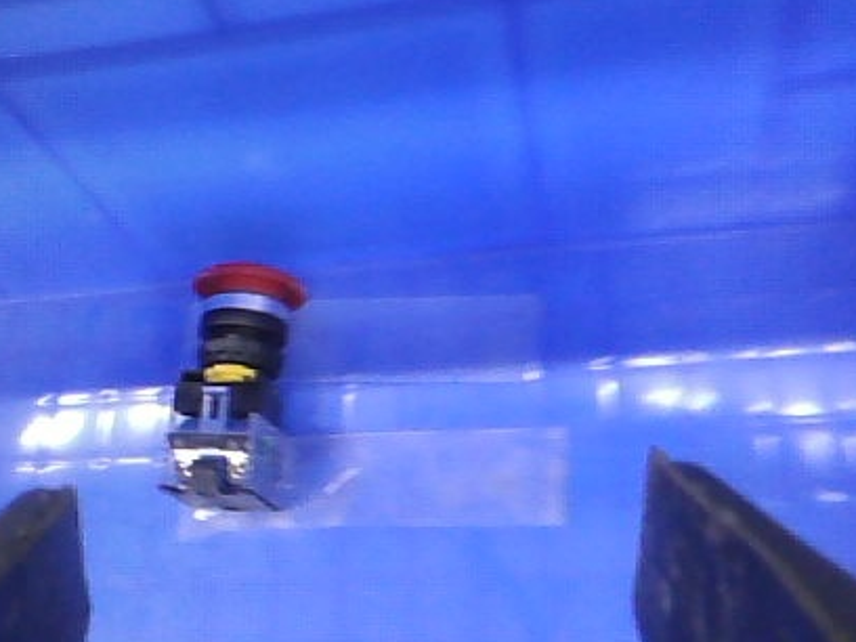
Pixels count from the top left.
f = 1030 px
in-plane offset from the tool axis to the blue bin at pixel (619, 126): Right by 7cm and up by 1cm
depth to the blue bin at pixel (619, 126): 29cm
